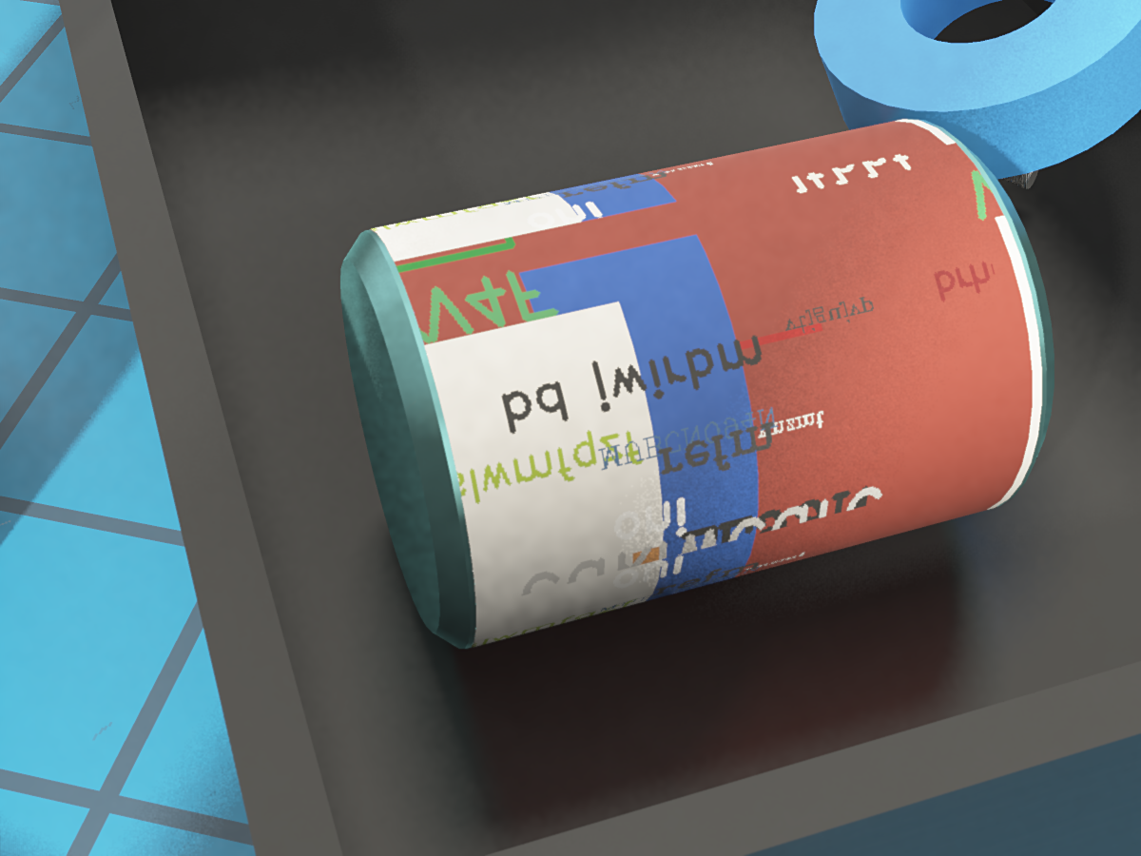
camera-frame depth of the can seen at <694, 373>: 26.4 cm
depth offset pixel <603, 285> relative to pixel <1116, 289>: -11.0 cm
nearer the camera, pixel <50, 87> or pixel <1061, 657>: Pixel <1061, 657>
